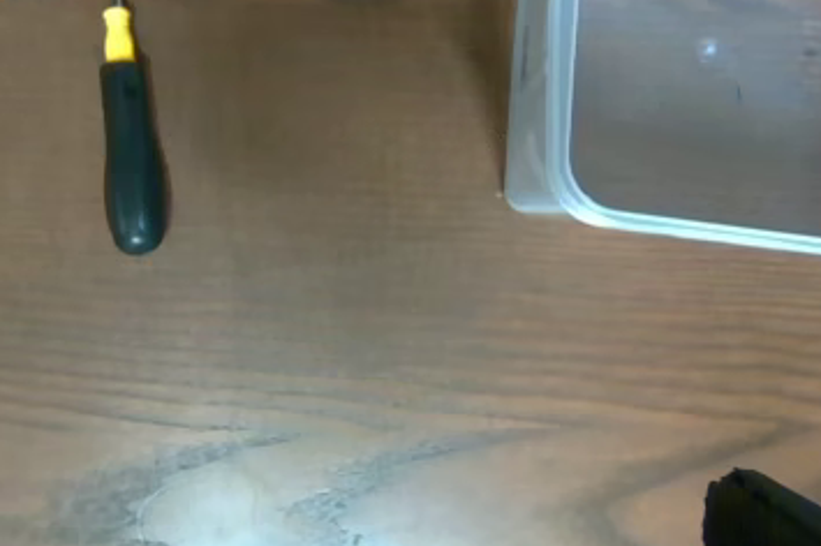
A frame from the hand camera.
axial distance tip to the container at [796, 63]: 0.261m
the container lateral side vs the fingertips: Right
